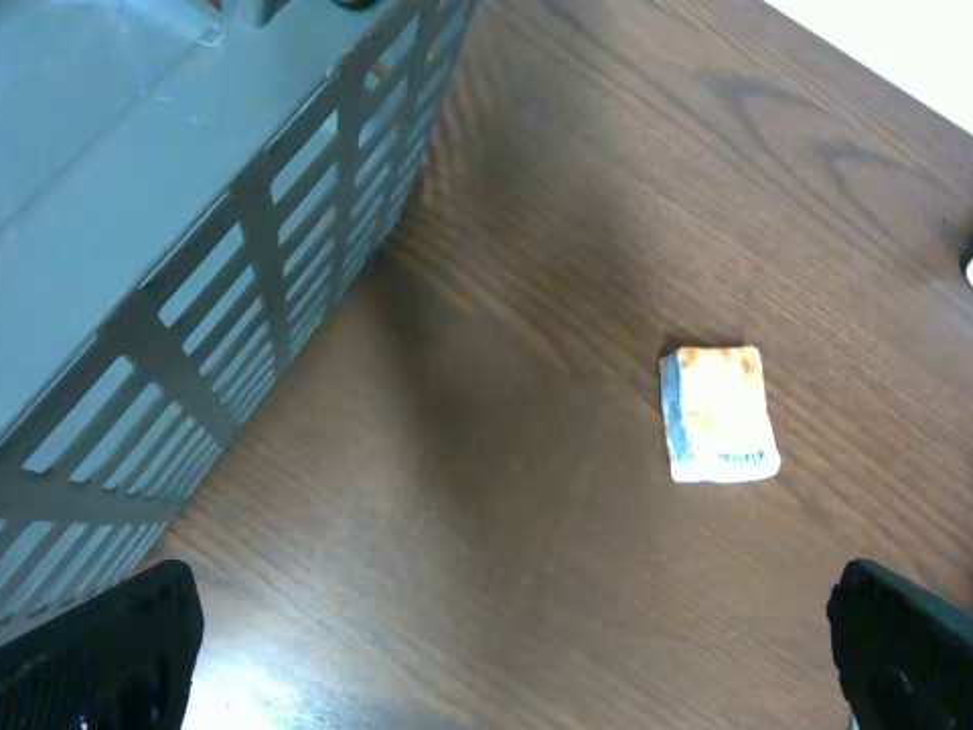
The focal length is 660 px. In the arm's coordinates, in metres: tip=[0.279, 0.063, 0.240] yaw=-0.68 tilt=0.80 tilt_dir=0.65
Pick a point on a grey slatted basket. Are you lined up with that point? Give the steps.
Grey slatted basket: pixel (65, 382)
Going straight down, the gripper lands at: (386, 586)
Gap right in the image ~ -0.073 m
Gap up in the image ~ 0.035 m
Image right, in the arm's axes = (cos(yaw), sin(yaw)) = (cos(-0.68), sin(-0.68)) = (0.778, -0.629)
Image up, in the arm's axes = (-sin(yaw), cos(yaw)) = (0.629, 0.778)
Move = gap right * image right + gap up * image up = -0.073 * (0.778, -0.629) + 0.035 * (0.629, 0.778) = (-0.035, 0.073) m
New position = tip + move = (0.279, 0.063) + (-0.035, 0.073) = (0.244, 0.136) m
Length of the move = sqrt((-0.035)**2 + 0.073**2) = 0.081 m
Lined up (within 0.02 m)? 0.081 >= 0.02, so no
